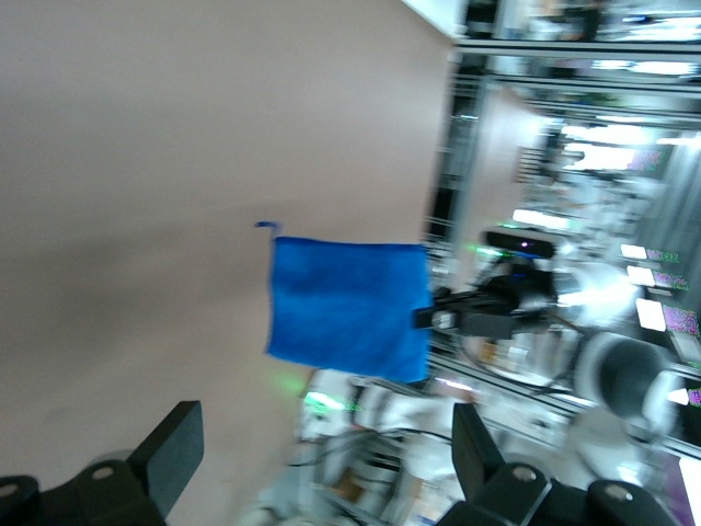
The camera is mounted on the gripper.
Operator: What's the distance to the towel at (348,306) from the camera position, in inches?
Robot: 18.5 in
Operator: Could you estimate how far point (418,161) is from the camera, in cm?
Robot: 141.6 cm
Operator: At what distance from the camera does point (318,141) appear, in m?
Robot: 0.880 m
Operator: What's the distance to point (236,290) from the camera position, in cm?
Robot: 77.0 cm
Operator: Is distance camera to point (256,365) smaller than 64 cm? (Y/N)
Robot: N
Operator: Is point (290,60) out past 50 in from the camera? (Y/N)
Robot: N
